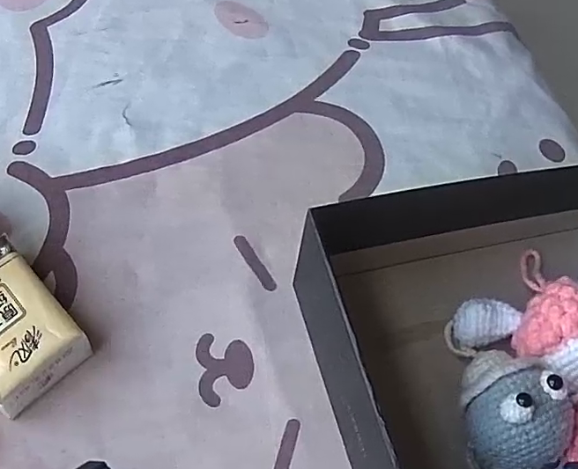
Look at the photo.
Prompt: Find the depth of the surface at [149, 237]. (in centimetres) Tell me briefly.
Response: Somewhere near 35.1 centimeters.

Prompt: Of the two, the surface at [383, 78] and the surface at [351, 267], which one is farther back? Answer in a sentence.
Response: My answer is the surface at [383, 78].

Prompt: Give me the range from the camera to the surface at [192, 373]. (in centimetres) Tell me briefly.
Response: 31.2 centimeters or so.

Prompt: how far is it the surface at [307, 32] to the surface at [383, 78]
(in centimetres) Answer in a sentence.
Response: I'd say 6.6 centimeters.

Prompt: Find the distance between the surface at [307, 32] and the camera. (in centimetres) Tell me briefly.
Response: Around 44.9 centimeters.

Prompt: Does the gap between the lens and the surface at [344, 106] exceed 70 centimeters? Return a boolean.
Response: False

